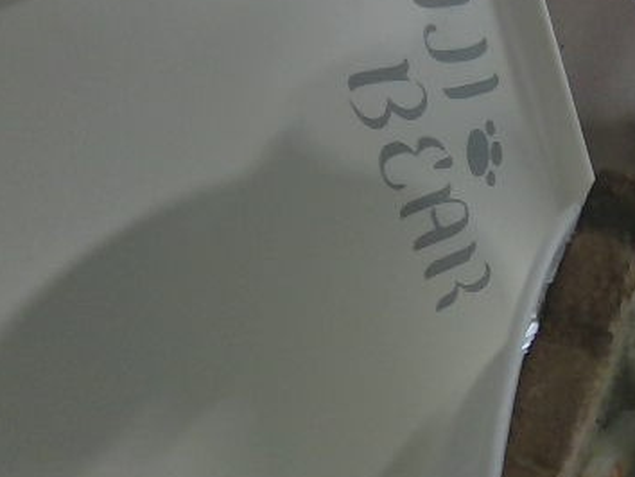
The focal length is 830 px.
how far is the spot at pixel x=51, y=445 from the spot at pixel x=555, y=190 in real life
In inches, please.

7.6 inches.

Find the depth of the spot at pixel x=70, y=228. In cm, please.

16.6 centimeters.

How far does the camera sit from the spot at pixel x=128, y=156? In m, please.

0.175 meters.

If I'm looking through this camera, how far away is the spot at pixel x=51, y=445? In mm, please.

163 millimeters.

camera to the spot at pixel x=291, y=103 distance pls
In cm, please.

20.5 centimeters.

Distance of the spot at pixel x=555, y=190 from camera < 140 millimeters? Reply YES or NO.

NO.

